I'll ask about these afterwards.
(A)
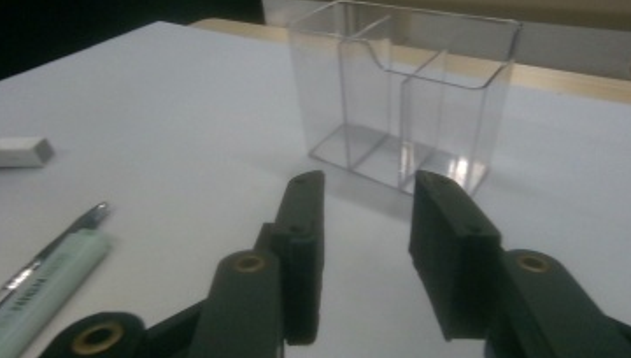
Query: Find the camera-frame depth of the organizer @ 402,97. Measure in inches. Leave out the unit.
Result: 8.2
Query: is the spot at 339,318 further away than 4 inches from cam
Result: Yes
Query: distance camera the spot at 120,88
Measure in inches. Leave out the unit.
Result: 17.4
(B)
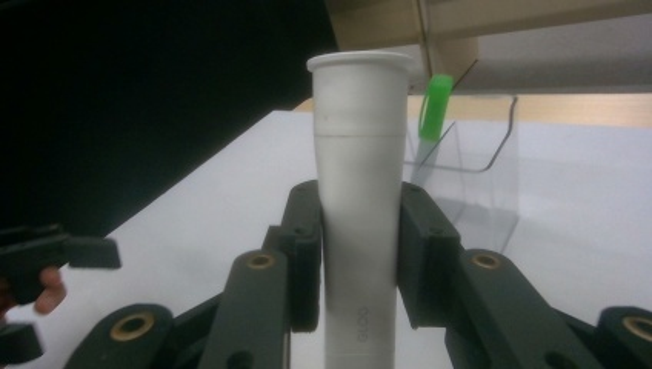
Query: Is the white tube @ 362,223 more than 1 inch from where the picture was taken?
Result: Yes
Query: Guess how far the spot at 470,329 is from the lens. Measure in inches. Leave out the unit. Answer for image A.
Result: 3.0
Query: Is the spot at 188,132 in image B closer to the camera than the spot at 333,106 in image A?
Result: No
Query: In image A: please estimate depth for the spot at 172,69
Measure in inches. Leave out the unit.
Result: 18.4
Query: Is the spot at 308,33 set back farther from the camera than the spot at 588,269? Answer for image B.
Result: Yes
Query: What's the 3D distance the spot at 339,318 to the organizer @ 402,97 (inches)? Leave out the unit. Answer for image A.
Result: 4.8
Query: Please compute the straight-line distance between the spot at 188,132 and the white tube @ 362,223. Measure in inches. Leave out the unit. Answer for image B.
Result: 38.9
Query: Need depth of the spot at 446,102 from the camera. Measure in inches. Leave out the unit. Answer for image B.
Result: 8.7
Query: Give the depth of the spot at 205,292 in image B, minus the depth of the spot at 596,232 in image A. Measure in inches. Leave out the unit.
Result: 3.9
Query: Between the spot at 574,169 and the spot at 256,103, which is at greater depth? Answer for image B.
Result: spot at 256,103
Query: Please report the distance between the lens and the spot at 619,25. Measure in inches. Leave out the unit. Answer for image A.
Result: 50.0
